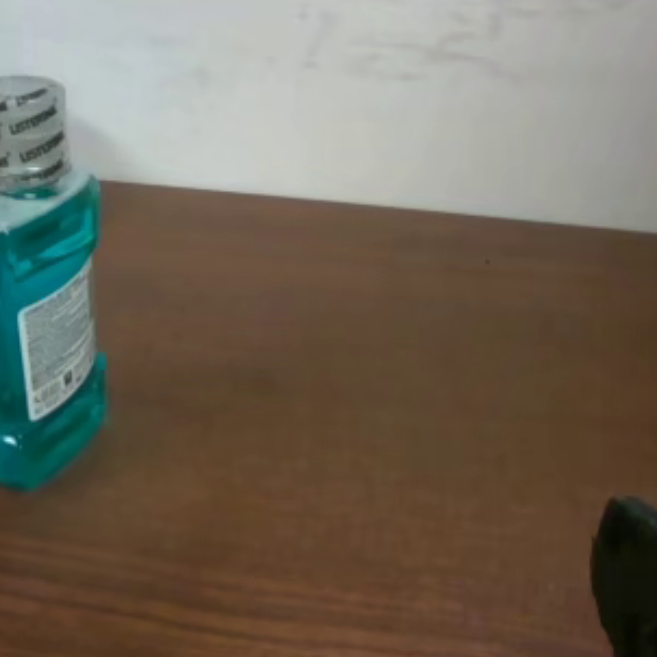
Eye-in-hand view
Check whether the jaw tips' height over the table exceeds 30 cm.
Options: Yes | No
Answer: No
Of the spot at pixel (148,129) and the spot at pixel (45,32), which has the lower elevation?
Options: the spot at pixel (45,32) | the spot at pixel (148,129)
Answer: the spot at pixel (148,129)
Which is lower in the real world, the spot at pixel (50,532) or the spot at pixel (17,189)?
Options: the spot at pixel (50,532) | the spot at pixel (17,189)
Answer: the spot at pixel (50,532)
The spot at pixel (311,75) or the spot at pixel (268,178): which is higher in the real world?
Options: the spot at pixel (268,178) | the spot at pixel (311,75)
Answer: the spot at pixel (311,75)
